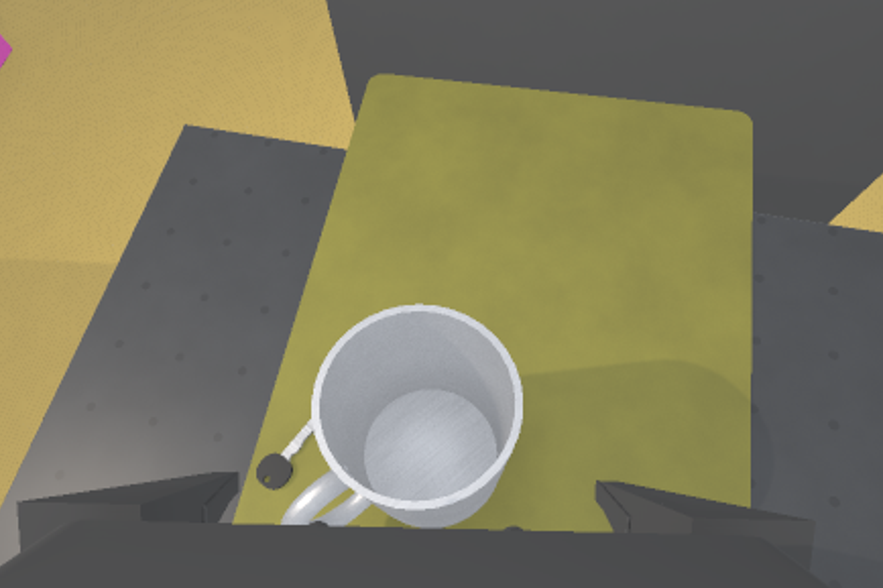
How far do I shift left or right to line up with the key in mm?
78 mm to the left.
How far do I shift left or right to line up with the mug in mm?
4 mm to the left.
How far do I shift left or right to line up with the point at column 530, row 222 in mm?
72 mm to the right.
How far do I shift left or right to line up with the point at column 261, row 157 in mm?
113 mm to the left.
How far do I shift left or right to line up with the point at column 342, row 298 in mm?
49 mm to the left.
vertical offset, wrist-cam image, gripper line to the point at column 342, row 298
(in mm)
46 mm up.
